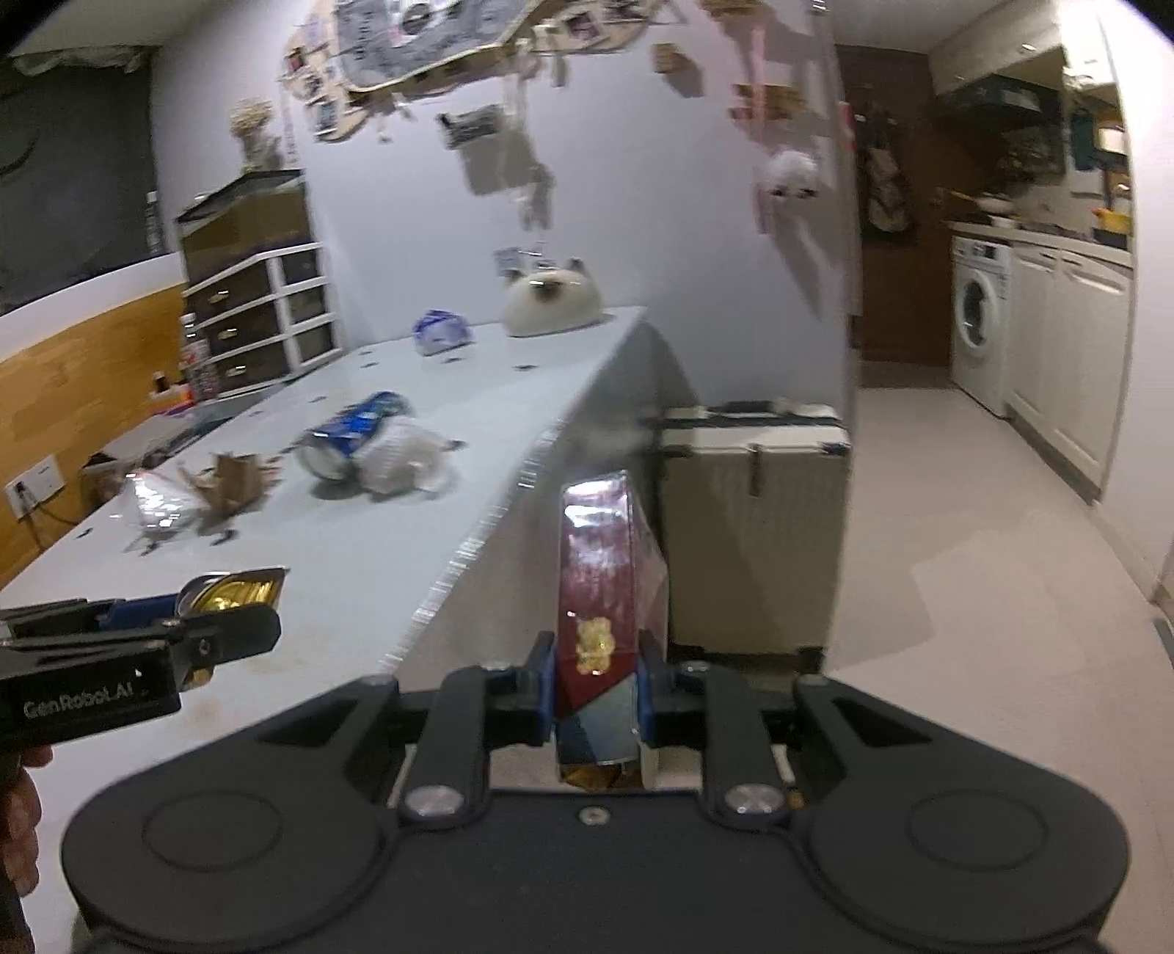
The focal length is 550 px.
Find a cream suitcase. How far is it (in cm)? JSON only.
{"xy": [752, 478], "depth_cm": 92.4}
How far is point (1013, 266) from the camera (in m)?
1.678
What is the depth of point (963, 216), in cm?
222.8
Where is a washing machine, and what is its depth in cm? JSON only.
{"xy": [980, 263], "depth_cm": 196.0}
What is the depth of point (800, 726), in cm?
8.4
